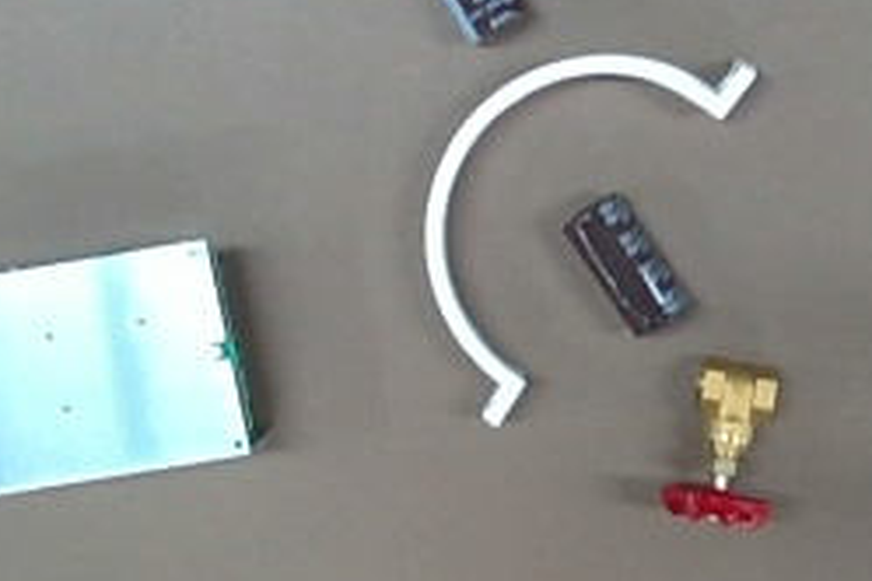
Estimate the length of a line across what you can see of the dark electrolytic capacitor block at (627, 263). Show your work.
Actual size ~ 6.4 cm
Endpoints: (588, 205), (668, 325)
Size in the image = sqrt((668 - 588)**2 + (325 - 205)**2) = 144 px
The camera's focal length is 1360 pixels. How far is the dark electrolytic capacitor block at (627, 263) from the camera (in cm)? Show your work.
Distance from the camera = focal length * actual size / size in the image = 1360 * 6.4 / 144 = 60.4 cm
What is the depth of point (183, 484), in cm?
65.0
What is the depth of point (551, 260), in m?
0.633
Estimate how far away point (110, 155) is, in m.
0.624
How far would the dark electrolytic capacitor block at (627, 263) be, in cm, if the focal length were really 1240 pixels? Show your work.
Distance from the camera = focal length * actual size / size in the image = 1240 * 6.4 / 144 = 55.1 cm
